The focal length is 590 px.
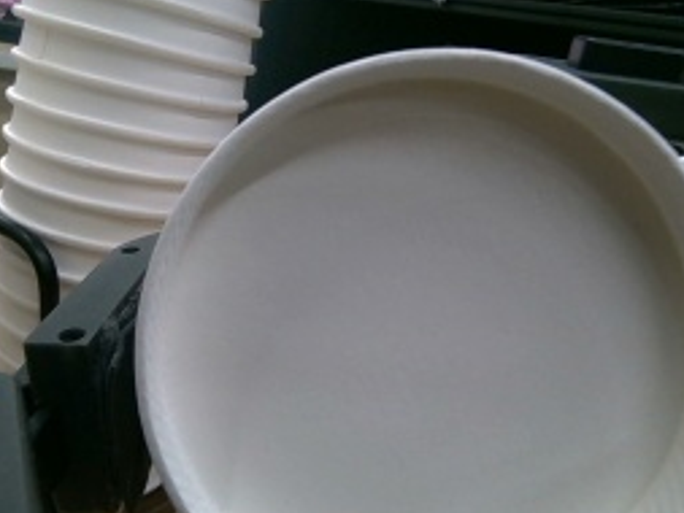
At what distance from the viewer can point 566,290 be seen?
8.2 centimetres

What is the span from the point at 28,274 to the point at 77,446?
154mm

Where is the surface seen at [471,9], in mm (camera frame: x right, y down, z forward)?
(252, -481, 1149)

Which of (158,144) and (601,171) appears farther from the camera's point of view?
(158,144)

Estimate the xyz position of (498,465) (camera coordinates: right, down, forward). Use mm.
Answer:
(22, 29, 82)

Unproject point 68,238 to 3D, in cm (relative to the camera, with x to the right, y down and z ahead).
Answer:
(-9.4, -0.6, 20.0)

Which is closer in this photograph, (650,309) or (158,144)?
(650,309)

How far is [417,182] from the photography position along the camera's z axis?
8.3 cm

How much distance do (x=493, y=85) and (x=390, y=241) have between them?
25 mm

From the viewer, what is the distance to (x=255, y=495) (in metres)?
0.081

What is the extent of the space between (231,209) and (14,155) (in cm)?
16.2

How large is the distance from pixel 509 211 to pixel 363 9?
50.19 inches

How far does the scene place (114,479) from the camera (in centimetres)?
7.6

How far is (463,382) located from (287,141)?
4.2cm

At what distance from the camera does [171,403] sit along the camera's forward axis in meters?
0.078

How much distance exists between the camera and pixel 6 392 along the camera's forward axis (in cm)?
7.0

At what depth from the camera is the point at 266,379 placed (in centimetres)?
8.3

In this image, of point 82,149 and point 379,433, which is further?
point 82,149

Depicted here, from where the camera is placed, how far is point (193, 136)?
8.12 inches

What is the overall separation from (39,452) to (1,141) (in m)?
1.734

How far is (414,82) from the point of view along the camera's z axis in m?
0.079
